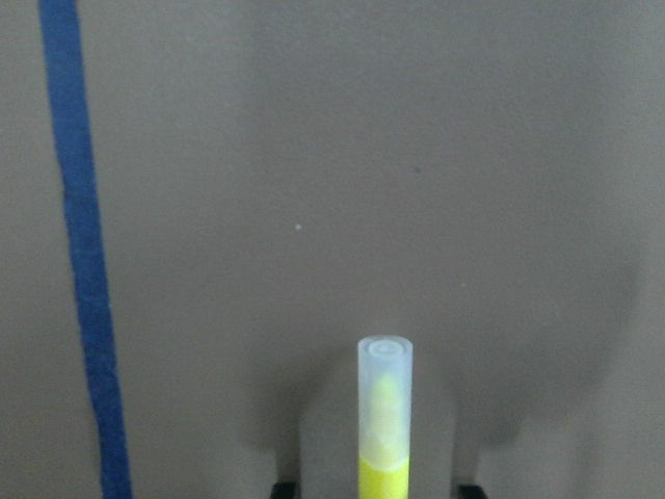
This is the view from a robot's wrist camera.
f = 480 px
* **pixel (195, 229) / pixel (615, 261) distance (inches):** 4.8
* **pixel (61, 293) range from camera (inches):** 5.5
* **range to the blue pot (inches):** Can't see any blue pot
